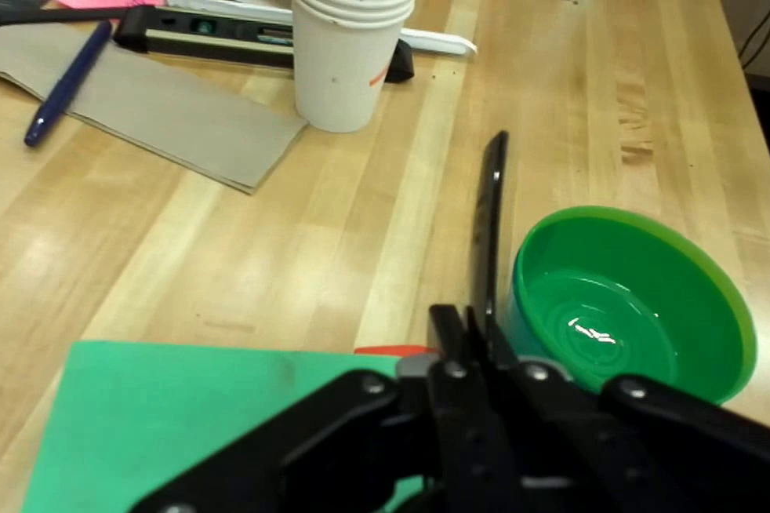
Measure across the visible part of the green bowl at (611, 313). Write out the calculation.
True size ≈ 12.5 cm
Opposite edges: (512, 286), (752, 322)
Apparent size = √((752 - 512)² + (322 - 286)²) = 243 px
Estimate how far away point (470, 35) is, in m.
0.534
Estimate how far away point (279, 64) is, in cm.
45.6
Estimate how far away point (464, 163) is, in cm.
42.5
